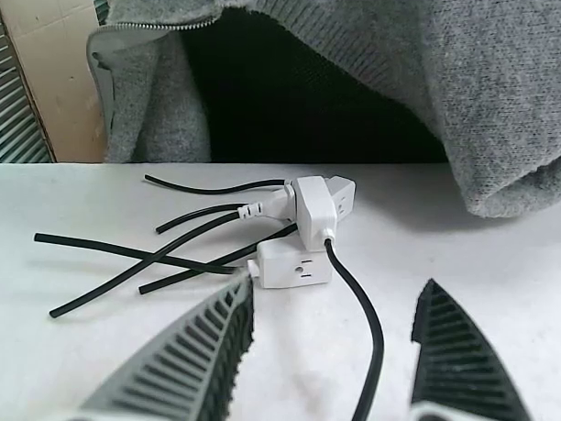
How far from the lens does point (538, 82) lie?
0.867 ft

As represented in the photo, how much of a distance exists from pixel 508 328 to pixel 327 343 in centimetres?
11.0

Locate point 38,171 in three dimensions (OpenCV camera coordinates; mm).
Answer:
(-229, -36, 391)

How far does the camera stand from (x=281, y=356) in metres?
0.23

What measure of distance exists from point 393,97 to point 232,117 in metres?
0.17

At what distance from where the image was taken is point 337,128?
429 mm

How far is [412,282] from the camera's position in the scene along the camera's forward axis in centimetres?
28.0

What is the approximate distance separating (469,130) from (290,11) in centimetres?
16.1

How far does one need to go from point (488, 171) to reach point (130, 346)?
25.0cm

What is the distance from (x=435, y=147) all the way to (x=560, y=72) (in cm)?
16.3

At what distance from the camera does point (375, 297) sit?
268 mm

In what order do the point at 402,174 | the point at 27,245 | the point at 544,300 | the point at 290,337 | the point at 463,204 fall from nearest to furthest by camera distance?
the point at 290,337, the point at 544,300, the point at 27,245, the point at 463,204, the point at 402,174

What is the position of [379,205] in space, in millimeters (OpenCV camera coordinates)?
(85, -4, 357)

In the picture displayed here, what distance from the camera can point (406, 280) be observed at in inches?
11.12

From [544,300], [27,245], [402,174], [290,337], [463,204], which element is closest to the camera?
[290,337]

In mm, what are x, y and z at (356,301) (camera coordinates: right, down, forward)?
(48, 58, 264)

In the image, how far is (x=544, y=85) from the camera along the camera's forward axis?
0.866ft

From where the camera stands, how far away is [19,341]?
233mm

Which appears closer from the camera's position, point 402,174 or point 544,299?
point 544,299

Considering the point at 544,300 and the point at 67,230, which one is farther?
the point at 67,230

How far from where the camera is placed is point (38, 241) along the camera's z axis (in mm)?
279

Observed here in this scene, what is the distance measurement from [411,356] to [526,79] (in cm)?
18.8

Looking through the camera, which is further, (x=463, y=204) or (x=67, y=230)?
(x=463, y=204)
